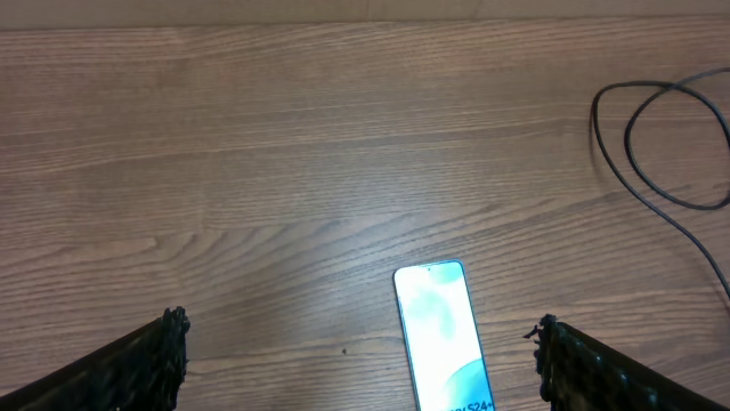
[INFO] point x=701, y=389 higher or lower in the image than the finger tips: lower
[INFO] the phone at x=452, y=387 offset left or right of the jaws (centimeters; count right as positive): 8.5
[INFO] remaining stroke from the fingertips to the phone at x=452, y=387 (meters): 0.176
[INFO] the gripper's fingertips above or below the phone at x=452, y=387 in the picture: above
